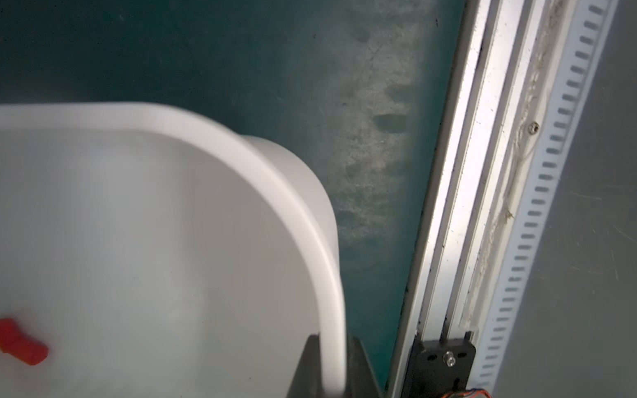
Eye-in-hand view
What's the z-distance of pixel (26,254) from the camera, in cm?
15.2 cm
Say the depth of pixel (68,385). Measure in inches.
6.5 in
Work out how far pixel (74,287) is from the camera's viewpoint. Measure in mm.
161 mm
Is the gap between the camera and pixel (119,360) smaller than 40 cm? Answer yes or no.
yes
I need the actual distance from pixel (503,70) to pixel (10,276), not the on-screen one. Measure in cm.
34.1 cm
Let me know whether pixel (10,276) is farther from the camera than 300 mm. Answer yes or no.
no
